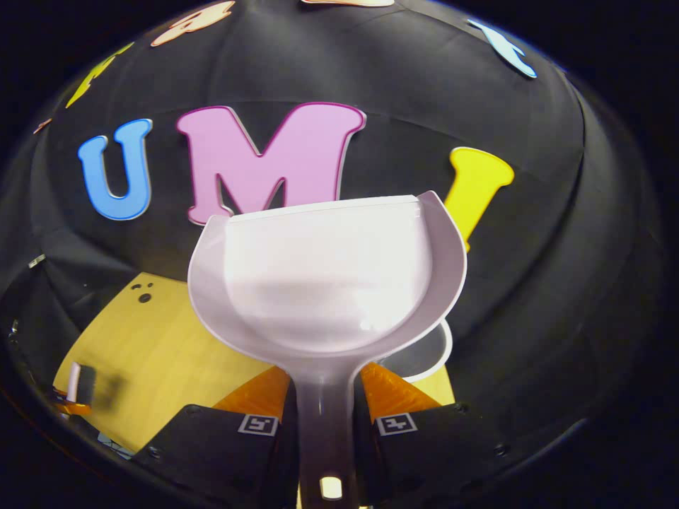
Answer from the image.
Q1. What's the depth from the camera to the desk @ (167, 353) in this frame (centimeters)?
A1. 38.6cm

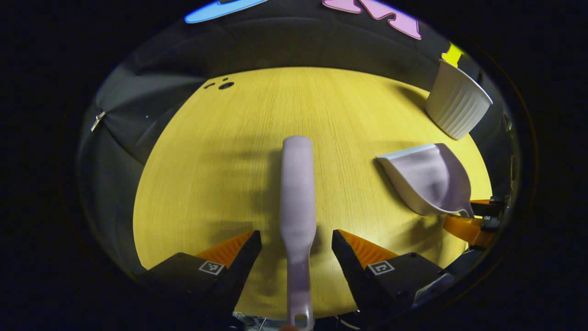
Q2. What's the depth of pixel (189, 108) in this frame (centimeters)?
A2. 31.8cm

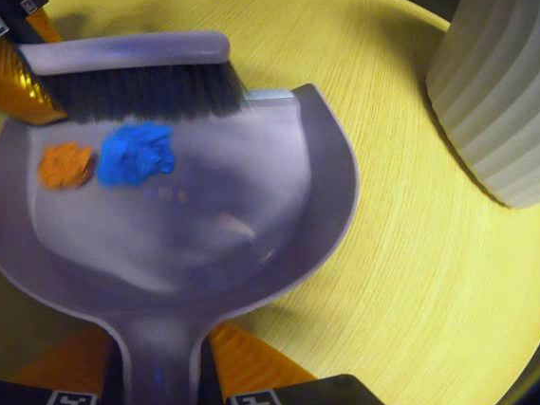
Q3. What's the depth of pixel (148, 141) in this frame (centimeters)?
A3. 16.4cm

